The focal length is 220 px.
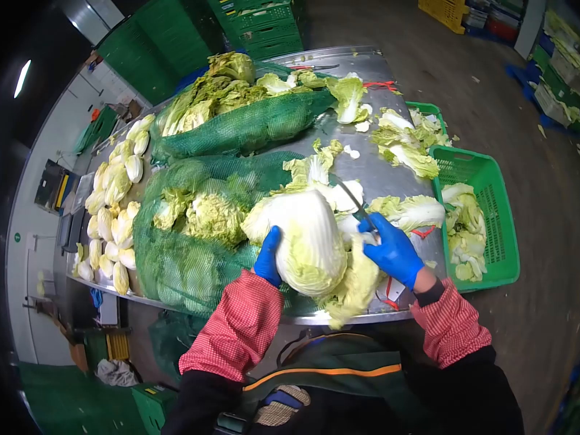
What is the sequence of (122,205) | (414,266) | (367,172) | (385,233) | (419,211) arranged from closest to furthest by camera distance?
(414,266) → (385,233) → (419,211) → (367,172) → (122,205)

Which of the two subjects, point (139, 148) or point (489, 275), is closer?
point (489, 275)

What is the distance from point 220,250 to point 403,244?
0.494 m

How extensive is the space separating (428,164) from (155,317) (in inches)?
90.05

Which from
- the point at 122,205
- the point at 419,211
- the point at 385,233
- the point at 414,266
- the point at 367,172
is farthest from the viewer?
the point at 122,205

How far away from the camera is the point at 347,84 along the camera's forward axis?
25.91 inches

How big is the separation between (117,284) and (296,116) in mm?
969

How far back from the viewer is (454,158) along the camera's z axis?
0.710 m

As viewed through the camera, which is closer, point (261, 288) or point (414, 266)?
point (414, 266)

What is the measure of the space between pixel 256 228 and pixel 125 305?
7.964 ft

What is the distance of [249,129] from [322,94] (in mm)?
278

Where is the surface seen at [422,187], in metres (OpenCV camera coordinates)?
(0.370, -0.088, 0.540)

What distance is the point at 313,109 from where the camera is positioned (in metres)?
0.670

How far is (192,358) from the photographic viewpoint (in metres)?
0.293

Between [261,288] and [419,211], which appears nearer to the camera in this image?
[261,288]

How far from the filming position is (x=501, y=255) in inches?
23.28

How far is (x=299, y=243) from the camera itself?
0.340m

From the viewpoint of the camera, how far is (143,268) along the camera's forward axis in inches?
22.20

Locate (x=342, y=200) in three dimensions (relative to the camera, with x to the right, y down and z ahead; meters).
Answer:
(0.138, -0.046, 0.573)

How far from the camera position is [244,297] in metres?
0.358

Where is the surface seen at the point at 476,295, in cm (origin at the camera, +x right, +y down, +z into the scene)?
(105.0, 44.0, 86.7)

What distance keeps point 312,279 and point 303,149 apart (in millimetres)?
463

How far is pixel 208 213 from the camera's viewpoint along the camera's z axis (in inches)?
22.54
